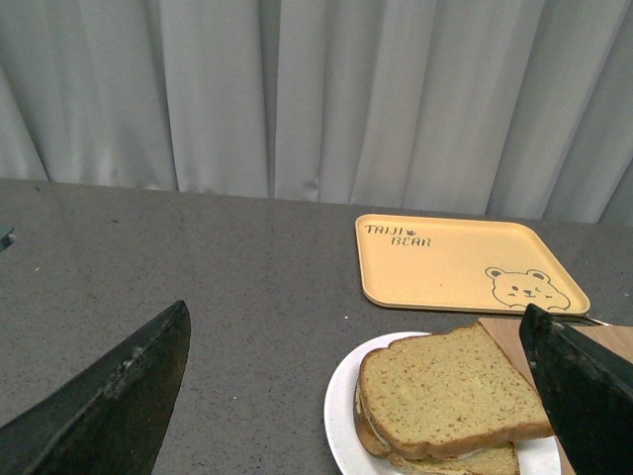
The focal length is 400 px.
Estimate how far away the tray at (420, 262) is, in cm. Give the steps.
Actual size ~ 31.3 cm
Edge pixels: (359, 259), (566, 271)
Apparent size = sqrt((566 - 359)**2 + (271 - 259)**2) = 207 px
Depth = focal length * actual size / apparent size = 400 * 31.3 / 207 = 60.5 cm
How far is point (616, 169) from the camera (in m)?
0.69
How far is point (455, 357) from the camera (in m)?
0.36
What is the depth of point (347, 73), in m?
0.62
